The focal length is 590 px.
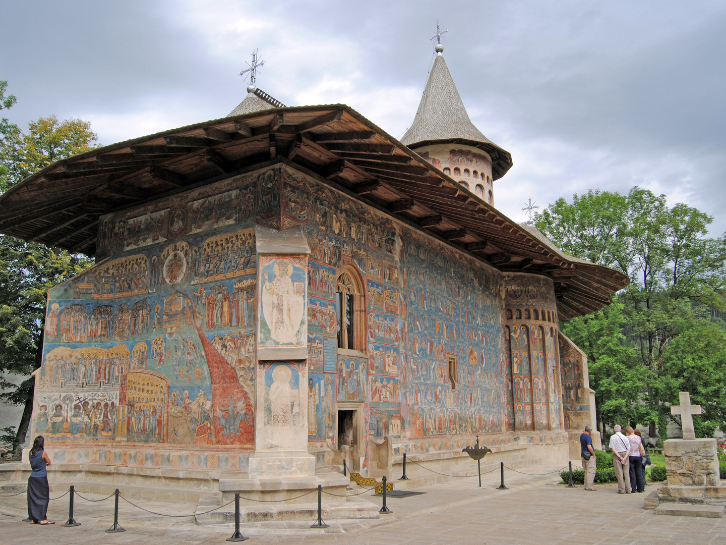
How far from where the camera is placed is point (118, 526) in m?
7.81

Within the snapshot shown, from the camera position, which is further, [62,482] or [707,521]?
[62,482]

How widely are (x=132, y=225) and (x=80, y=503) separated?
18.5 ft

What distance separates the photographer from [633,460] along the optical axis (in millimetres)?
11731

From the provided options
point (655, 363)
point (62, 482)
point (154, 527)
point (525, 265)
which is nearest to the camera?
point (154, 527)

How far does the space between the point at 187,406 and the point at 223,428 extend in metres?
1.03

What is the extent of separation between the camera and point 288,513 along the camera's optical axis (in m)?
7.78

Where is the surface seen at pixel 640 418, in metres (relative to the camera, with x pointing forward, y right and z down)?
(27.27, 12.87, 6.77)

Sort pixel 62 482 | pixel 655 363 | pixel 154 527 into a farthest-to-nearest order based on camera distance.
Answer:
pixel 655 363, pixel 62 482, pixel 154 527

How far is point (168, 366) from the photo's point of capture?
1110 centimetres

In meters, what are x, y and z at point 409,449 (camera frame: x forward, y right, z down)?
(12.89, 1.01, 3.88)

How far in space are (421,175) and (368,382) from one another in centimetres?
427

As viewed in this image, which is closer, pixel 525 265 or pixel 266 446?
pixel 266 446

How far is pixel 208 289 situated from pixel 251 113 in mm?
3617

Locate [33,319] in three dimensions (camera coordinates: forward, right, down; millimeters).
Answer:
(19117, -10702, 1511)

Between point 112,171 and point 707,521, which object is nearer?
point 707,521

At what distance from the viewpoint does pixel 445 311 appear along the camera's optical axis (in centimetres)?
1568

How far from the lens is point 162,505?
31.4 ft

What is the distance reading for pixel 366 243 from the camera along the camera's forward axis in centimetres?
1259

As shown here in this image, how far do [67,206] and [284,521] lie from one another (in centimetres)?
922

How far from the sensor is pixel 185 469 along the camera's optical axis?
33.3 ft

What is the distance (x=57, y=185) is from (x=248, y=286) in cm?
452

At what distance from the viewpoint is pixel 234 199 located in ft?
35.8
